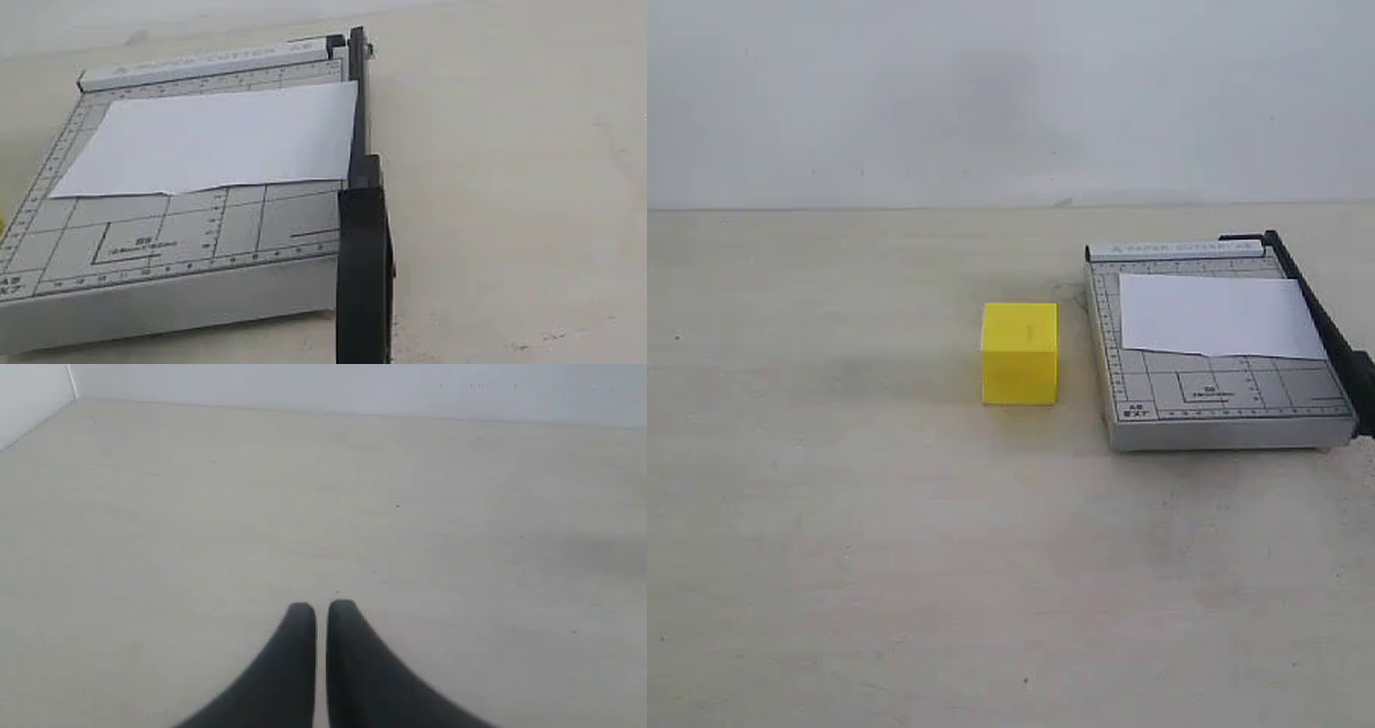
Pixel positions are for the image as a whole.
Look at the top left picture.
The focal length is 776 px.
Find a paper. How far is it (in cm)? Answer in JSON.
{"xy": [212, 140], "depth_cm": 44.7}
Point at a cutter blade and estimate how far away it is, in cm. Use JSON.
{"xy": [363, 279], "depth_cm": 28.8}
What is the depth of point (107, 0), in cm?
63.8
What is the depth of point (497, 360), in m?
0.346
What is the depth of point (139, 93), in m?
0.505
